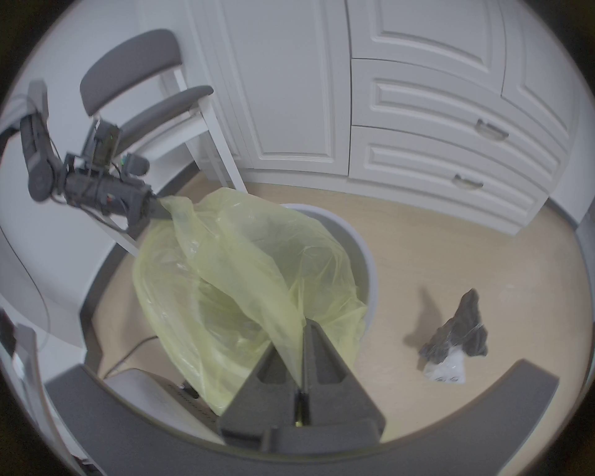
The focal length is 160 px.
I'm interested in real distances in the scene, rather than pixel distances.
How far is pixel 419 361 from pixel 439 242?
35.8 cm

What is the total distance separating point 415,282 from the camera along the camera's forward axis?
1.180 ft

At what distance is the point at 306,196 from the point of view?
24.52 inches

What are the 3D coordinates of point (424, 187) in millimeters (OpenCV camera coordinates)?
(417, -168, 427)

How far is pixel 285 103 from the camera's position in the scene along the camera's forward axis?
1.288 ft

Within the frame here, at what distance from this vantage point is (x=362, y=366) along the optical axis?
0.275 m

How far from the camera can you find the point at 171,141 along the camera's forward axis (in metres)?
0.240

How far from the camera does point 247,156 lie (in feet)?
2.011

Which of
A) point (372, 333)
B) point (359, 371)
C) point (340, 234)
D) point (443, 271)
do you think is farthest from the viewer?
point (443, 271)

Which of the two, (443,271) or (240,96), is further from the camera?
(240,96)

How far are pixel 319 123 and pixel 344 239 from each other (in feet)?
1.315

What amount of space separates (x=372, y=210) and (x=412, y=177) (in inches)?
6.98

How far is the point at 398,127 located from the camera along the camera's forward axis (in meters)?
0.334

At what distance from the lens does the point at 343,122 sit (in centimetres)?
38.7

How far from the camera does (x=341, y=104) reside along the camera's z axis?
34.7 cm

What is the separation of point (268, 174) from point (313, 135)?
0.921 ft

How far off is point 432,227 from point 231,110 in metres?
0.814

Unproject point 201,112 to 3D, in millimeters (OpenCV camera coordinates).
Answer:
(-194, -255, 244)

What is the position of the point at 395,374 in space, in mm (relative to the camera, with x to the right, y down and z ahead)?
(213, 293, 247)

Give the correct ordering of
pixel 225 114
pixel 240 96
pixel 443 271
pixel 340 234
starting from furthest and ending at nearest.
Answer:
1. pixel 225 114
2. pixel 240 96
3. pixel 443 271
4. pixel 340 234

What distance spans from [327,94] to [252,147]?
1.141 feet

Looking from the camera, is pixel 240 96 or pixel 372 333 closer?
pixel 372 333
